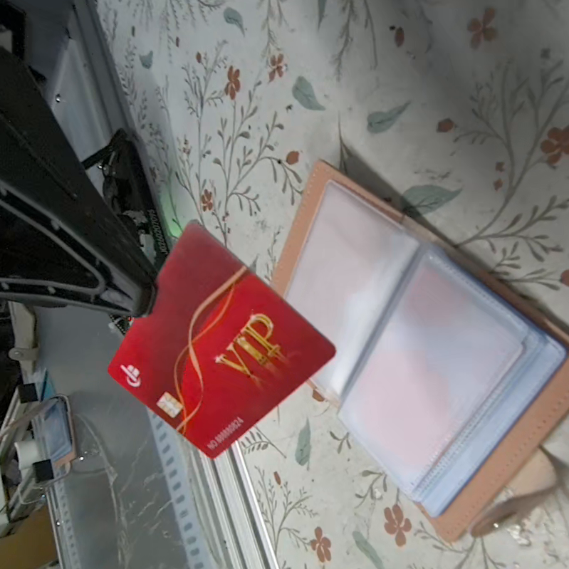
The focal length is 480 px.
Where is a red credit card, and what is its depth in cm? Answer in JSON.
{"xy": [220, 354], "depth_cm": 15.6}
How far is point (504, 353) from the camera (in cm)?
18.8
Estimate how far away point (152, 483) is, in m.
0.464
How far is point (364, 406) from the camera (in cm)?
23.7
